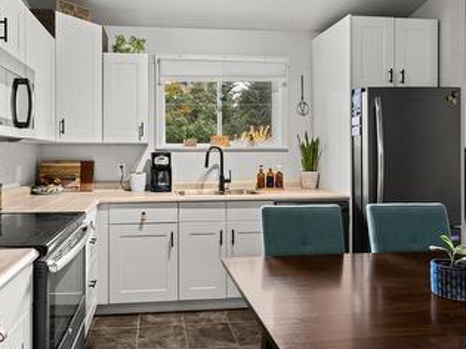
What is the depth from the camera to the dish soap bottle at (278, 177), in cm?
376.2
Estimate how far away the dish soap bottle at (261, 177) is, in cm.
375.4
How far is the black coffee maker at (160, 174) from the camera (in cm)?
352.7
